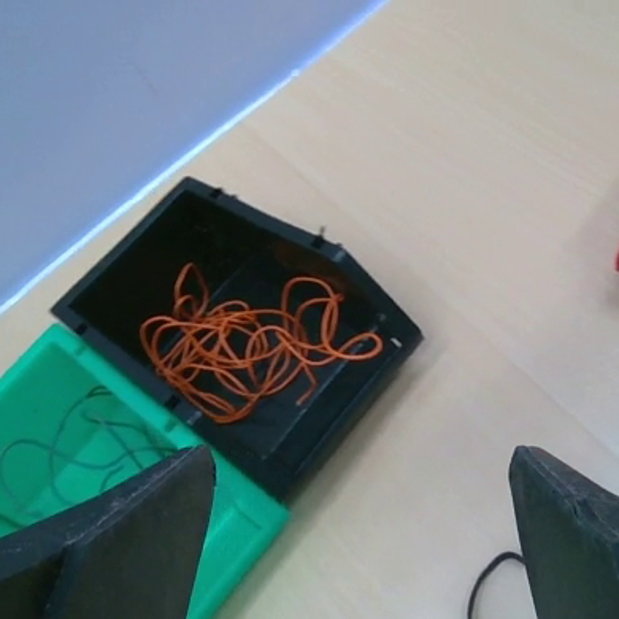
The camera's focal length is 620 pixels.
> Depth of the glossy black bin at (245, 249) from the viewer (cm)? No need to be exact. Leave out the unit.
40
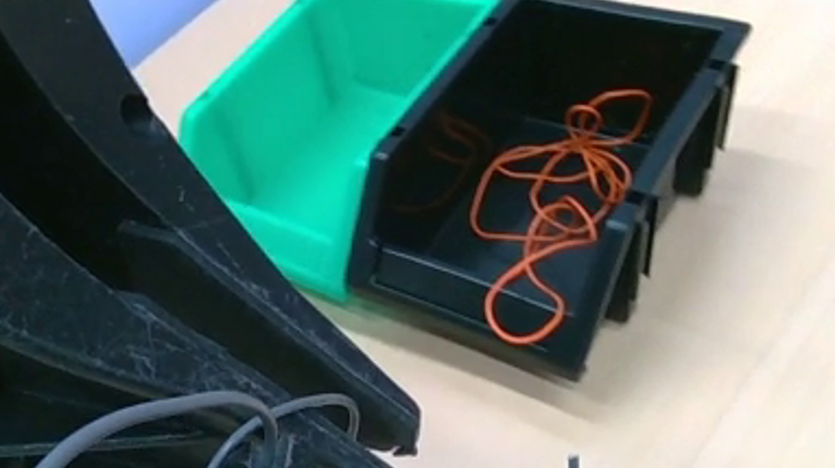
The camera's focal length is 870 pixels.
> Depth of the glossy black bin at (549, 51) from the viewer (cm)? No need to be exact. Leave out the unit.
45
